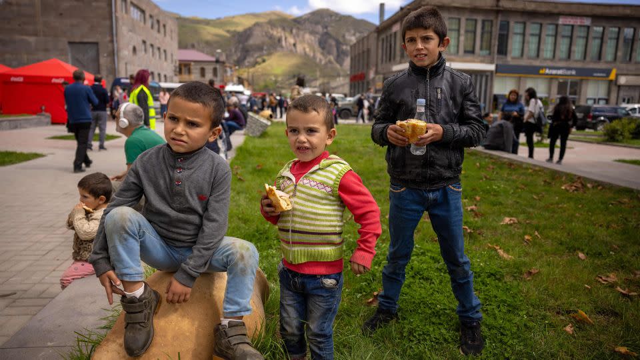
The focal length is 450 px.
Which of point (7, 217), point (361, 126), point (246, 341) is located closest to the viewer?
point (246, 341)

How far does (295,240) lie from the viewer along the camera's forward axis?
257 centimetres

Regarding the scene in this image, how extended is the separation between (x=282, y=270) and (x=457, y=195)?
132 cm

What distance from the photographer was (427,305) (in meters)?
3.82

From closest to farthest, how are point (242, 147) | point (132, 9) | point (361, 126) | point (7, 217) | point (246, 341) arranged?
1. point (246, 341)
2. point (7, 217)
3. point (242, 147)
4. point (361, 126)
5. point (132, 9)

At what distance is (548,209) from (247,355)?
6.28 meters

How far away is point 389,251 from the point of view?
3.39 metres

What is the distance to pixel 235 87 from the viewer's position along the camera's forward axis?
149ft

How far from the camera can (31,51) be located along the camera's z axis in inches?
1462

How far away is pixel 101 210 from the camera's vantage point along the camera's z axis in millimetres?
4133

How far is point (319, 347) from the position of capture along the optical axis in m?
2.63

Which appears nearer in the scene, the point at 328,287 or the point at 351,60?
the point at 328,287

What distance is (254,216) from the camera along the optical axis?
627 centimetres

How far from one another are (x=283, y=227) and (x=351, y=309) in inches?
60.1

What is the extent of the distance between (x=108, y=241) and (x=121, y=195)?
0.30 m

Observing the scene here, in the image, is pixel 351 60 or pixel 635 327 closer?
pixel 635 327

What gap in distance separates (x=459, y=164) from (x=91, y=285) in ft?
10.3

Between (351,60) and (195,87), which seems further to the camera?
(351,60)

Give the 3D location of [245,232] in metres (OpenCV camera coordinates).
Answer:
(-0.91, 0.64, 5.57)

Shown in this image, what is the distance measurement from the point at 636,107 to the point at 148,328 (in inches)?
1437

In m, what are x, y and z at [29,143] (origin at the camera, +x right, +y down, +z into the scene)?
(-9.52, -1.19, 14.88)

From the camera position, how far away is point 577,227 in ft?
19.8

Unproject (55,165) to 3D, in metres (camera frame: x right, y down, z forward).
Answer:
(-6.28, -0.36, 10.77)
